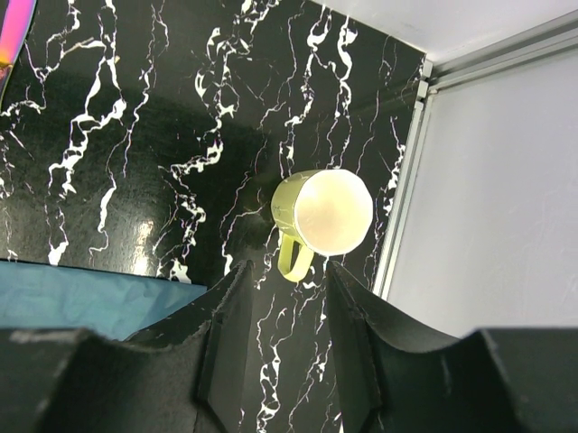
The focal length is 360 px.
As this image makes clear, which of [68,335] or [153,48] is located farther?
[153,48]

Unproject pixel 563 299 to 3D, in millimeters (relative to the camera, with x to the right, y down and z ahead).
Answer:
(252, 73, 325)

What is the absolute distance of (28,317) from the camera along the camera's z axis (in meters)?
0.357

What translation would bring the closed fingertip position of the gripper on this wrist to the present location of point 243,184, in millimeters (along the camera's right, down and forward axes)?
(-56, -62, 269)

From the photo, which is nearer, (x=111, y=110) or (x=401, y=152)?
(x=111, y=110)

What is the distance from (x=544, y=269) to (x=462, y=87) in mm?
269

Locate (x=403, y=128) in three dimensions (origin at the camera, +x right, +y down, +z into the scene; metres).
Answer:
(0.152, -0.126, 0.484)

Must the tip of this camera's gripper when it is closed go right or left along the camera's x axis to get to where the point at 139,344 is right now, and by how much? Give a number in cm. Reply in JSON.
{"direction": "left", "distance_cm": 2.7}

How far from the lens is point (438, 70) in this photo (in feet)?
1.652

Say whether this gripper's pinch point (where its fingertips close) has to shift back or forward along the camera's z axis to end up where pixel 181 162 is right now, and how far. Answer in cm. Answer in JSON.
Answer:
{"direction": "forward", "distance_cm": 24.3}

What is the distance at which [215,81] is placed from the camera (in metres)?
0.394

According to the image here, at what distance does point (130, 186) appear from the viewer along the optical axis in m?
0.377

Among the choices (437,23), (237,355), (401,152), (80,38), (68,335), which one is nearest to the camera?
(68,335)

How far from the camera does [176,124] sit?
386mm

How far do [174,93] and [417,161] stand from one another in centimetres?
33.9

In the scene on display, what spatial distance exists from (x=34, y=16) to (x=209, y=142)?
7.70 inches

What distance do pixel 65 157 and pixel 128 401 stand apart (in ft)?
1.254

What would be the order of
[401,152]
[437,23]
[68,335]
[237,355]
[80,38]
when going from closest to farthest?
[68,335] → [237,355] → [80,38] → [437,23] → [401,152]

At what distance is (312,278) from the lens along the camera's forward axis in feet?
1.517

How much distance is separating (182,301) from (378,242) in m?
0.267

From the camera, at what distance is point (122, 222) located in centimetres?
37.9

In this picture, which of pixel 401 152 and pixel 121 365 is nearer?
pixel 121 365

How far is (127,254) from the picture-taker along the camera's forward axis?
384 mm

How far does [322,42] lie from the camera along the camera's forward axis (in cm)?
43.0

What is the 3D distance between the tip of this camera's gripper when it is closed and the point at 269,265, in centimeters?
29.5

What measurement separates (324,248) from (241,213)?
125 mm

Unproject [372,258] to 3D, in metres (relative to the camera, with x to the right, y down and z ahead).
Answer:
(0.110, 0.053, 0.489)
